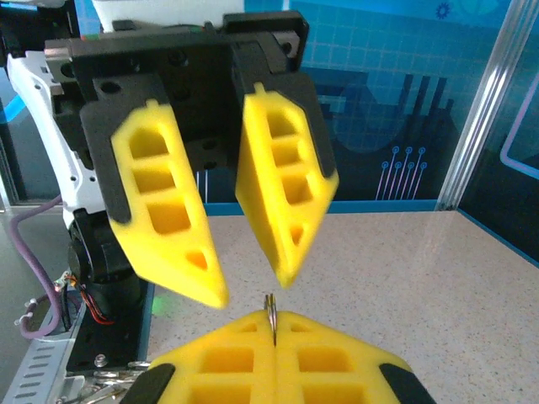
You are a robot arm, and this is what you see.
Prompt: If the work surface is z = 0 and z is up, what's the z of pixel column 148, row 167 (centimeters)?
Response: 30.7

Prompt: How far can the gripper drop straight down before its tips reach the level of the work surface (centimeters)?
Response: 27.2

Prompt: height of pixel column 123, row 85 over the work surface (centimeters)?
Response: 32.6

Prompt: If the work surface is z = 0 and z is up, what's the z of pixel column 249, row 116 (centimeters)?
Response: 31.9

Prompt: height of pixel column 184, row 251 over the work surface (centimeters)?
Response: 28.8

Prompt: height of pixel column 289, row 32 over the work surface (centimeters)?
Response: 34.6

